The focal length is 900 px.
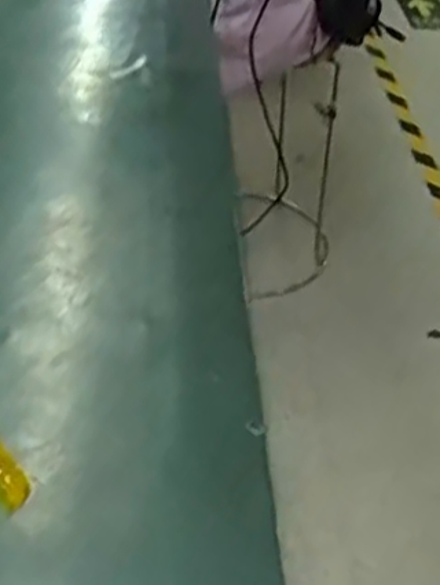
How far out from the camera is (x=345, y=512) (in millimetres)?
1238

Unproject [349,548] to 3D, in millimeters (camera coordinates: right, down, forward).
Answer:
(175, 345, 1195)

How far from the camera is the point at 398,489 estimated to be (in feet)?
4.242

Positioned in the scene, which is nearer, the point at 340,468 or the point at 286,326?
the point at 340,468

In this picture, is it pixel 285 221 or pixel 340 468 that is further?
pixel 285 221

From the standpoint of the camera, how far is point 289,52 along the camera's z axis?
137.8 cm

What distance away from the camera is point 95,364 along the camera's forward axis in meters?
0.389

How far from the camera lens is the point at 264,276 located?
1777 mm

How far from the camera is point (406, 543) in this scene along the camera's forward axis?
120.7 centimetres

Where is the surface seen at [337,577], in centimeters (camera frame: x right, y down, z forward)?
(15.5, 37.5, 116.3)

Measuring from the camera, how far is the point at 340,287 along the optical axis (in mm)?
1622

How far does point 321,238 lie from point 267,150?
0.836 feet

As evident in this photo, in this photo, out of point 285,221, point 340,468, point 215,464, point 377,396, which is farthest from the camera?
point 285,221

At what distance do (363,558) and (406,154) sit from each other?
1.132 m

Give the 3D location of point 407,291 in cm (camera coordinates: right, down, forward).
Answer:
(33.8, 0.0, 164.2)

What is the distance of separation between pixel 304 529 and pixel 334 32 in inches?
27.86

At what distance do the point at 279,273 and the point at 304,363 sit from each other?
0.333 metres

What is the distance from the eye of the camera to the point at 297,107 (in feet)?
4.899

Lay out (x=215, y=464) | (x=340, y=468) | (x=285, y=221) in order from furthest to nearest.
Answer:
(x=285, y=221)
(x=340, y=468)
(x=215, y=464)

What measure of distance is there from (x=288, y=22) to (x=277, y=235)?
20.01 inches

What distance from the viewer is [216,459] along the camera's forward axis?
363mm

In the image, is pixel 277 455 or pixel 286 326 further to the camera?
pixel 286 326

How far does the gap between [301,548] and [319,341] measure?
41.8cm
